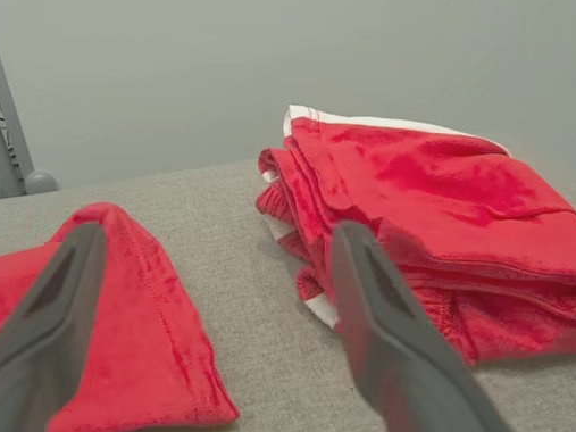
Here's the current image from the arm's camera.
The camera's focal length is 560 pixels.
Prompt: What distance is there between point (345, 240) and point (529, 223)? I need it in mm.
Response: 227

Prompt: Need the camera-distance difference: point (514, 224) minus point (66, 271). I need it in mm.
Response: 209

Prompt: How far from the camera would you say point (209, 30) is? I need it in mm.
Response: 665

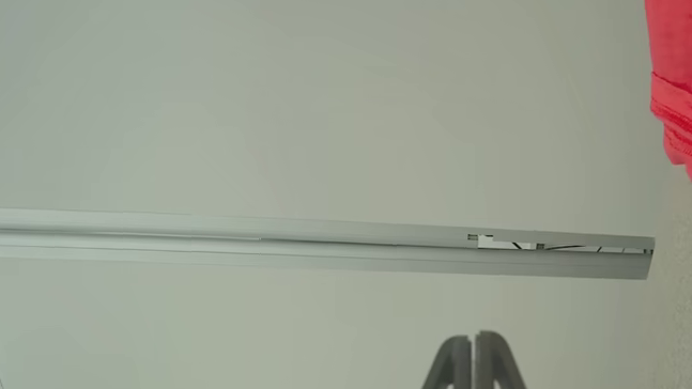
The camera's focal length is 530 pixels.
Prompt: What distance is there between point (190, 275) and point (141, 286)? I need it in mm.
Response: 77

Prompt: Need the camera-distance difference: point (190, 275) minus point (429, 121). I need it in mm.
Response: 121

Prompt: How far from the camera would you say point (219, 345) is? I need it in mm.
Response: 832

